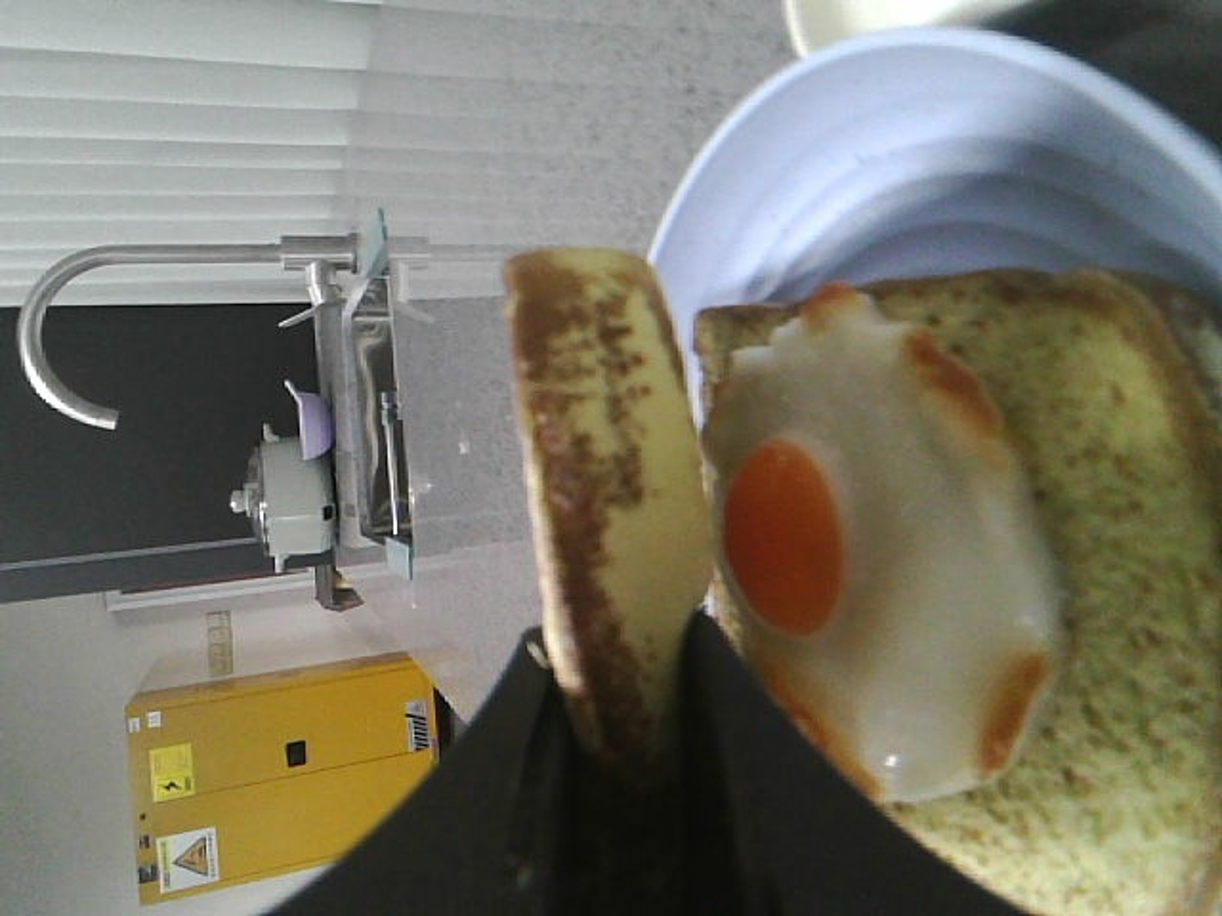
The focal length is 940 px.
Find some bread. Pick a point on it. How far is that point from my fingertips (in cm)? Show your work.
Where the fingertips would meet: pixel (629, 693), depth ≈ 11.7 cm
Bread: pixel (608, 430), depth ≈ 9.6 cm
Forward = object depth - fingertip depth = 9.6 - 11.7 = -2.1 cm
Right of the fingertips ≈ -0.3 cm
Down from the fingertips ≈ -3.3 cm
Total distance = √(forward² + right² + down²) = √((-2.1)² + (-0.3)² + (-3.3)²) = 3.9 cm
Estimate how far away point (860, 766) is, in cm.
16.5
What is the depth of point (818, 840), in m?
0.069
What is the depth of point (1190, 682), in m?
0.116
